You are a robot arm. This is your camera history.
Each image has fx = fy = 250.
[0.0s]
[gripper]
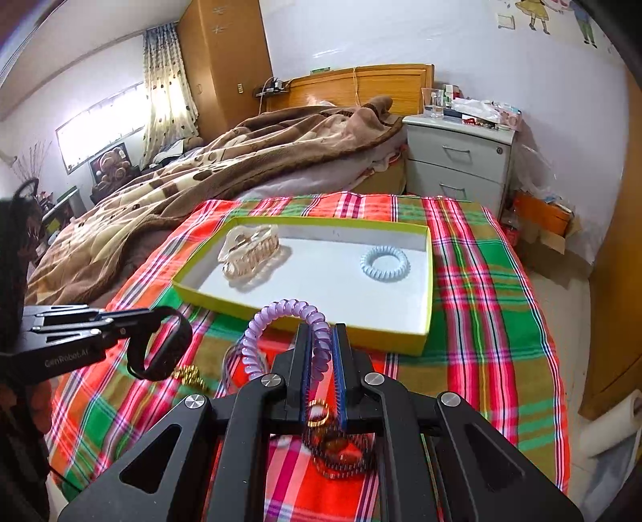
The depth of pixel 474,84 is 30.0 inches.
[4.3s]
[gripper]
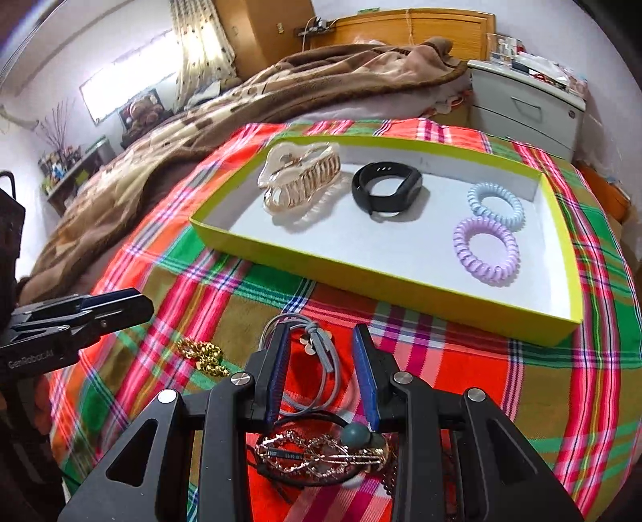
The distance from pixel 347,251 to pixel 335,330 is 2.2 inches.
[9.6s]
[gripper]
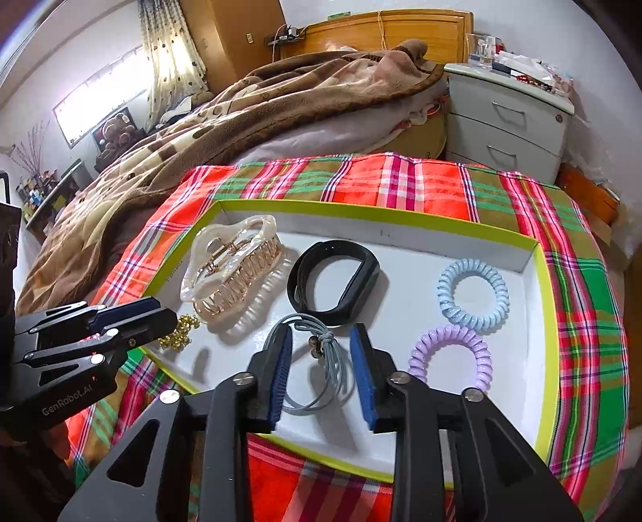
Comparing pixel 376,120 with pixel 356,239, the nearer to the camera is pixel 356,239.
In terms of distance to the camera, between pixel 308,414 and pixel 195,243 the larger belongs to pixel 195,243.
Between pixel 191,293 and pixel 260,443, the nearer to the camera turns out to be pixel 260,443.
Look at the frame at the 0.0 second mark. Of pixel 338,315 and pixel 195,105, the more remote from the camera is pixel 195,105.
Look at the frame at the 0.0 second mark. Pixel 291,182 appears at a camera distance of 24.4 inches.
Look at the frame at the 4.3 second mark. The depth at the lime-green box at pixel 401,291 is 4.6 inches.
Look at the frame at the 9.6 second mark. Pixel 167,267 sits 7.3 inches from the camera.
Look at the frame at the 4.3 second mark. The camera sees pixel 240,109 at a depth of 18.0 inches.
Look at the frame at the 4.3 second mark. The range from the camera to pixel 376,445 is 3.4 inches.
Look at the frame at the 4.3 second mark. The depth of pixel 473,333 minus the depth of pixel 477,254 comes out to -1.1 inches.
